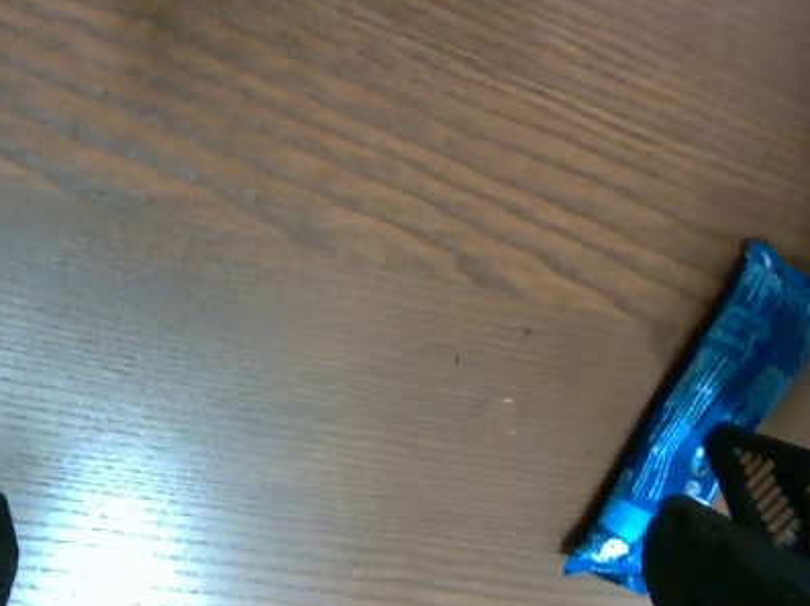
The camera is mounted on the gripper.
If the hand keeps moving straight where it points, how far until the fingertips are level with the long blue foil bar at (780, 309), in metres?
0.232 metres
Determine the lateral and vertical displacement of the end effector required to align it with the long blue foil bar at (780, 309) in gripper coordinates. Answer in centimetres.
right 23.5 centimetres, then down 8.2 centimetres
